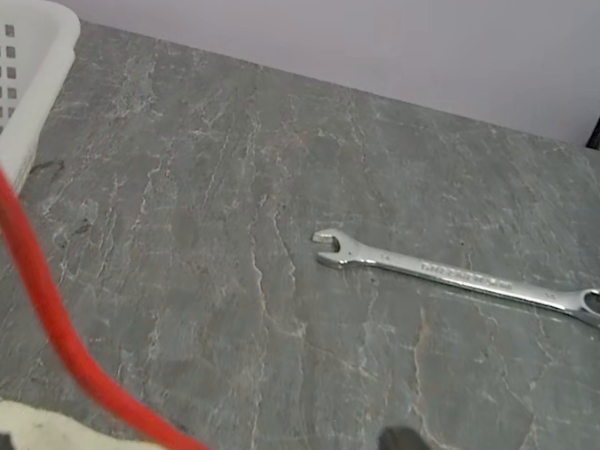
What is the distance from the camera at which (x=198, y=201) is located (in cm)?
41.3

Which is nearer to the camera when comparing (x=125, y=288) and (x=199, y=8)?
(x=125, y=288)

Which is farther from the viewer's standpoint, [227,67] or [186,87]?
[227,67]

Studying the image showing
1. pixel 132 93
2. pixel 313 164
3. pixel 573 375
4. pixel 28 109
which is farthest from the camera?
pixel 132 93

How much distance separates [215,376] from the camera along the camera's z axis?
31.9 cm

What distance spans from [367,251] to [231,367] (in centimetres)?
12.0

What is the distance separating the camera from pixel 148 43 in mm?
568

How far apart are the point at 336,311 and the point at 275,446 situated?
0.088 m

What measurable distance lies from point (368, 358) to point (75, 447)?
158mm

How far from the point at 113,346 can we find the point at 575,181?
36.8 centimetres

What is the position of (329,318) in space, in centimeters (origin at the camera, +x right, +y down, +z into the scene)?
(1.4, 4.8, 36.2)

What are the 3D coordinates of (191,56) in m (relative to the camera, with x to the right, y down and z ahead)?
(-0.105, -0.153, 0.559)

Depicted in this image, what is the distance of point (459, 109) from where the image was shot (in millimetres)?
626

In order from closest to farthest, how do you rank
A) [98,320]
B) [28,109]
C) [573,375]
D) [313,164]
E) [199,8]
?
[28,109], [98,320], [573,375], [313,164], [199,8]

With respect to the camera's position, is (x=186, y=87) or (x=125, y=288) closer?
(x=125, y=288)

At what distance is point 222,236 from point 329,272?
0.070 m

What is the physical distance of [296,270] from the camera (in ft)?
1.256

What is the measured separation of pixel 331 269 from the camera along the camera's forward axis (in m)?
0.390

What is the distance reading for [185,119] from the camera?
0.481 metres

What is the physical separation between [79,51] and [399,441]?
52.4 cm

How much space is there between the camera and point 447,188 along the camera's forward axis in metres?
0.469

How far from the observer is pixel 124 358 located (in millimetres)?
316

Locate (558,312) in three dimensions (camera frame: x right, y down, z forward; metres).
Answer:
(0.147, 0.044, 0.400)
